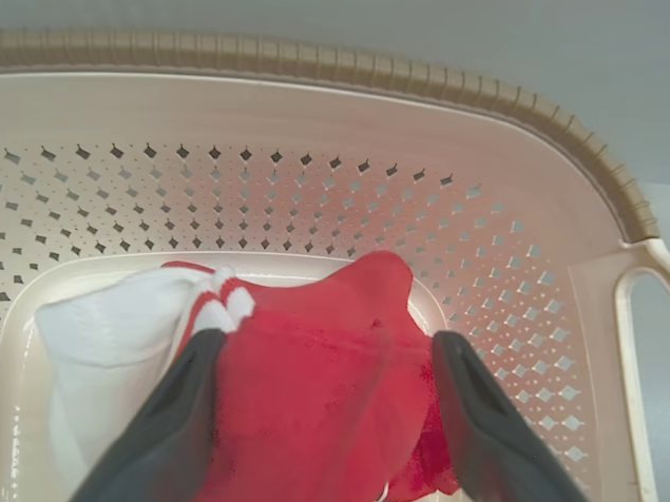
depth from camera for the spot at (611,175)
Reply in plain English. 6.4 inches.
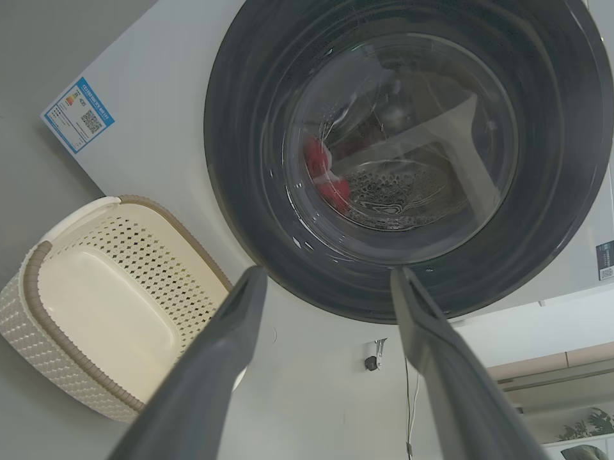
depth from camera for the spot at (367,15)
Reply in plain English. 12.7 inches.
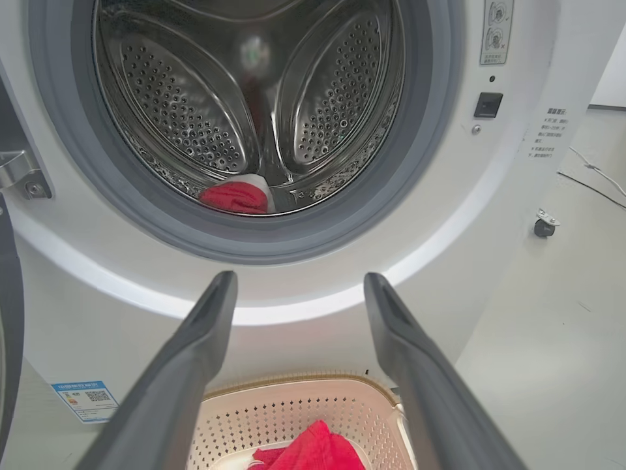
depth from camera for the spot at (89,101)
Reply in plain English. 9.2 inches.
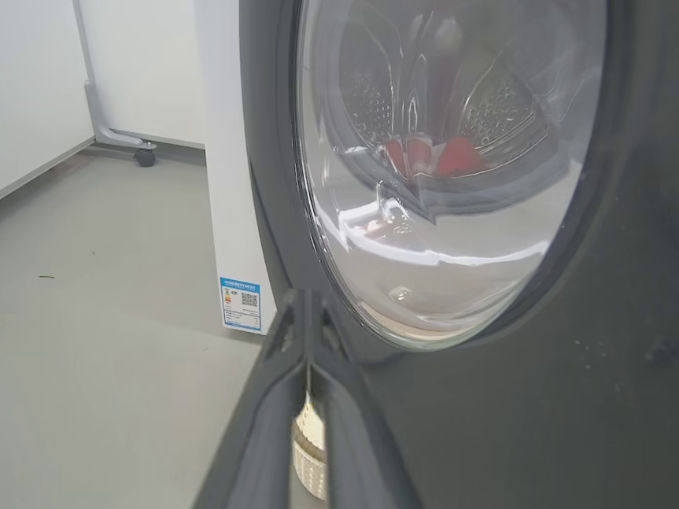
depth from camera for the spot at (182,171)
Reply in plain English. 44.7 inches.
